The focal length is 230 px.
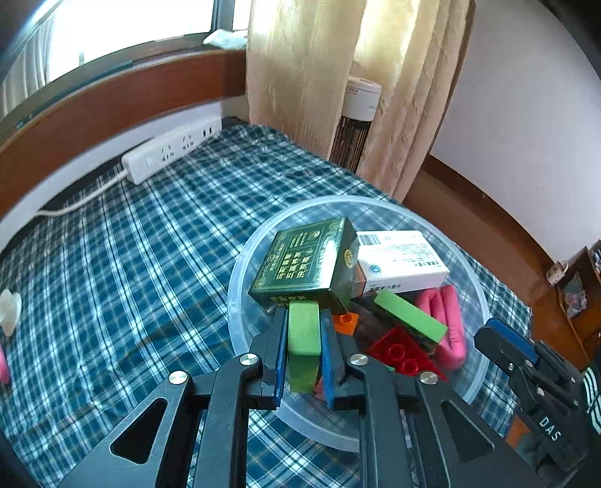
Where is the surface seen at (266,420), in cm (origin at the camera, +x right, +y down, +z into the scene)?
(-2.3, 11.0, 12.4)

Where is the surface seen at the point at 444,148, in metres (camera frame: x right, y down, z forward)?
(1.488, -1.106, 1.882)

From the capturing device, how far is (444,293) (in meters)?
0.181

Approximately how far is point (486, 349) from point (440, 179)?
8.121 ft

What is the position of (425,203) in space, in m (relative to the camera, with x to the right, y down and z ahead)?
(1.002, -0.409, 1.642)

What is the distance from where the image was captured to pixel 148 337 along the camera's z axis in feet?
0.473

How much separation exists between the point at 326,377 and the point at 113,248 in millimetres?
247

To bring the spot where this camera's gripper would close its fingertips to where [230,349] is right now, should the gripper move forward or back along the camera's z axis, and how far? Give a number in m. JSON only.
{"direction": "forward", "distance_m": 0.022}

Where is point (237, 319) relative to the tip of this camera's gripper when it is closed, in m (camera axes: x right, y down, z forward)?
(-0.040, 0.006, 0.007)

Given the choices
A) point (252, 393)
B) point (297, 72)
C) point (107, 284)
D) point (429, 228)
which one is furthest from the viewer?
point (297, 72)

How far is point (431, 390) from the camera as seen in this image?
5.6 cm

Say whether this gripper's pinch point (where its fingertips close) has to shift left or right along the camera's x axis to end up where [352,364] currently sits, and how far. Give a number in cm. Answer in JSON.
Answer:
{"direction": "right", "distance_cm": 1.8}

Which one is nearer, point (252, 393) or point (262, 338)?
point (252, 393)

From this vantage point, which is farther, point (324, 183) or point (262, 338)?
point (324, 183)

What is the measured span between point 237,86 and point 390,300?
0.496m

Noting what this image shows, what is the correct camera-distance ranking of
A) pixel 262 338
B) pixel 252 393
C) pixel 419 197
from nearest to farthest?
1. pixel 252 393
2. pixel 262 338
3. pixel 419 197

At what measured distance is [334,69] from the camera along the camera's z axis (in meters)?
0.337

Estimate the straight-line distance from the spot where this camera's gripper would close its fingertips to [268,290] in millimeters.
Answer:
31

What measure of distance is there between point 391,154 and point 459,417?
1172 mm

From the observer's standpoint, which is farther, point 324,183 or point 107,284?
point 324,183

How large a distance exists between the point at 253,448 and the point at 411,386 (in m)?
0.116

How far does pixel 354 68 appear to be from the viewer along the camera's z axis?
0.547 meters

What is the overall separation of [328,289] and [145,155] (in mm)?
306

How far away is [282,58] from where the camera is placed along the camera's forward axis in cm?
34.3

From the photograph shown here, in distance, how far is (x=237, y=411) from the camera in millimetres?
53

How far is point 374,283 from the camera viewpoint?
0.168m

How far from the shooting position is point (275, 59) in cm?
34.7
